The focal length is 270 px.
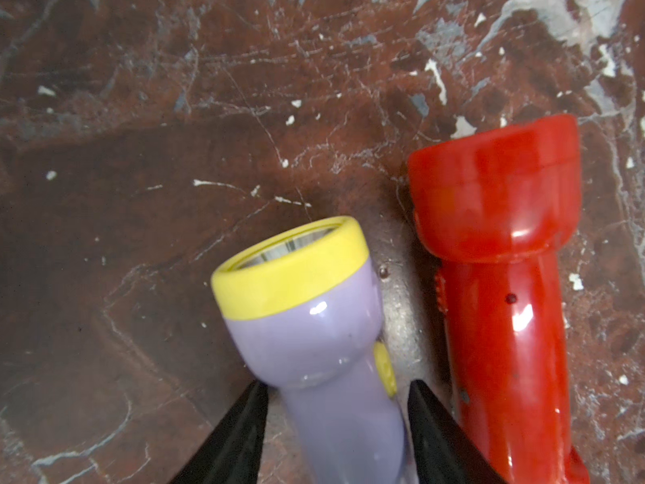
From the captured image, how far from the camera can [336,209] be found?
0.105m

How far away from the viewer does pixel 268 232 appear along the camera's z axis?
10.5 cm

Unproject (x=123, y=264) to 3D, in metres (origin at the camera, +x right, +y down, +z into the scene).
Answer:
(-0.073, 0.008, 0.104)

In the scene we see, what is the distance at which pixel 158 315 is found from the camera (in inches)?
4.21

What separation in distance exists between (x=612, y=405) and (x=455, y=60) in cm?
16.7

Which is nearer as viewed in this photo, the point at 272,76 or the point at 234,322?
the point at 234,322

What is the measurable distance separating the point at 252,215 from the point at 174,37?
2.43 inches

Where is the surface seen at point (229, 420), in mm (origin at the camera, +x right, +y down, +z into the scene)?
(-25, 45, 75)

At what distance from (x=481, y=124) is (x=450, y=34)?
0.033 meters

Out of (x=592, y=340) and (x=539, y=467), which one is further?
(x=592, y=340)

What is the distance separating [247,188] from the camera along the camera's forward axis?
10.3 centimetres

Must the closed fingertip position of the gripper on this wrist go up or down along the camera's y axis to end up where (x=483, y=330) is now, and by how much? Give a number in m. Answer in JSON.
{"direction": "up", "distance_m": 0.025}

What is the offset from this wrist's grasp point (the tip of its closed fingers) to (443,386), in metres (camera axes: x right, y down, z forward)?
(0.048, 0.010, 0.022)

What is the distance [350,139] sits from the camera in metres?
0.102

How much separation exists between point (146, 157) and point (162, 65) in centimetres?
3.0

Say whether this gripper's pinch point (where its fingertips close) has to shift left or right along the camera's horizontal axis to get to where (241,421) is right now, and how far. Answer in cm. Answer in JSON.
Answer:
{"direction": "left", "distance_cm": 2.7}

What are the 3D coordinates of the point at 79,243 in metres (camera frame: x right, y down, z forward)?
(-0.087, 0.000, 0.102)

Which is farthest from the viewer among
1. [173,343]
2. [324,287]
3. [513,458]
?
[173,343]

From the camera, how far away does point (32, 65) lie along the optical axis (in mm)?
94

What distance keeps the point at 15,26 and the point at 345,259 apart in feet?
0.421

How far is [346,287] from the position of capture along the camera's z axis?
0.069 m

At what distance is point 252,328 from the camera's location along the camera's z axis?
0.226 feet

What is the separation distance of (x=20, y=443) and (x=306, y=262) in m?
0.139

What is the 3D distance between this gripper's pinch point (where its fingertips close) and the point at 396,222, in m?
0.063

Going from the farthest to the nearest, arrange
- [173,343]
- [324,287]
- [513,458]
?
1. [173,343]
2. [513,458]
3. [324,287]

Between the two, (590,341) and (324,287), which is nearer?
(324,287)

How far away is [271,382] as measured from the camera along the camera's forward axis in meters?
0.074
